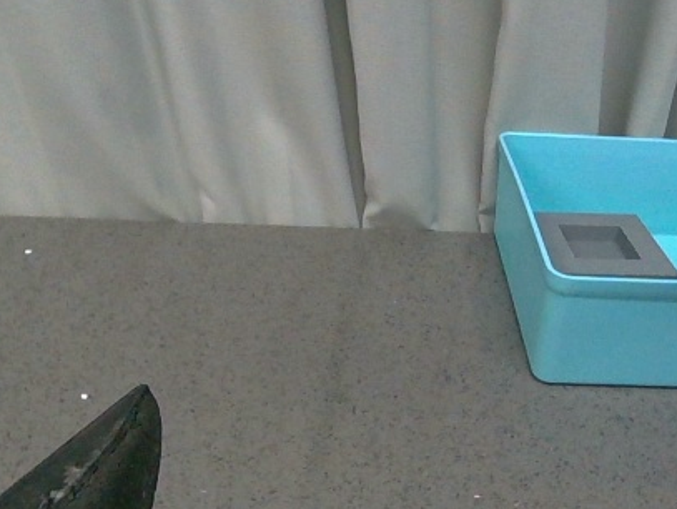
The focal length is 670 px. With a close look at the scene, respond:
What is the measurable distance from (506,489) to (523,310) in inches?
6.24

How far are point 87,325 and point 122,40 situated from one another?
254 millimetres

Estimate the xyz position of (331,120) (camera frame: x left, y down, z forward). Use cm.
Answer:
(0.6, -12.2, 61.4)

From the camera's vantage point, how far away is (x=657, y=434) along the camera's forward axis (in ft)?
1.440

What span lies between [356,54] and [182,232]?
0.249 meters

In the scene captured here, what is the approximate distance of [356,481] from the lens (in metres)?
0.408

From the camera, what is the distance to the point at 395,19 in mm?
550

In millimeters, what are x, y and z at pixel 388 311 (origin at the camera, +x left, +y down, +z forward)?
(-42, 49, 558)

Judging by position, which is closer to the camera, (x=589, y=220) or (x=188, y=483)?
(x=188, y=483)

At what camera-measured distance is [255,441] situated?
43.6 cm

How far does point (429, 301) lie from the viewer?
0.570m

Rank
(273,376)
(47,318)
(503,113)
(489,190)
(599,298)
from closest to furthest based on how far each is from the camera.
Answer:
(599,298) → (273,376) → (47,318) → (503,113) → (489,190)

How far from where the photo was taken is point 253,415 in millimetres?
457

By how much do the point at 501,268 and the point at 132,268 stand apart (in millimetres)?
341

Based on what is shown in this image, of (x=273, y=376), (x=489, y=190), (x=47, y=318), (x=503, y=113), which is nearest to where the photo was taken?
(x=273, y=376)

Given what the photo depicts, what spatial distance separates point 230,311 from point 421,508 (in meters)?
0.242

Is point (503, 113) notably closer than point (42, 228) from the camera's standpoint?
Yes

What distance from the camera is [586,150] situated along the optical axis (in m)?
0.623

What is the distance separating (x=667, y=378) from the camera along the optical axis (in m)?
0.469

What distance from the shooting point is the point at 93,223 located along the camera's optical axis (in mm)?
682

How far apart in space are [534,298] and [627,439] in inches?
4.50

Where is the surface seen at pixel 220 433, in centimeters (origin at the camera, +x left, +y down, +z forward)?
(7.9, 12.0, 44.3)
